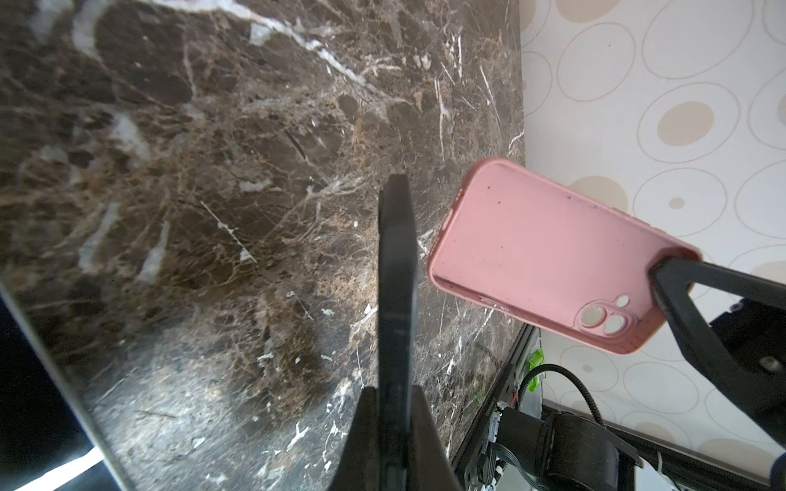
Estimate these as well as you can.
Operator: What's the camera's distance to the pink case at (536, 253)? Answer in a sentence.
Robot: The image puts the pink case at (536, 253) at a depth of 15.9 cm.
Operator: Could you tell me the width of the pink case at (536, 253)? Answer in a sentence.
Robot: For the pink case at (536, 253), the width is 7.5 cm.
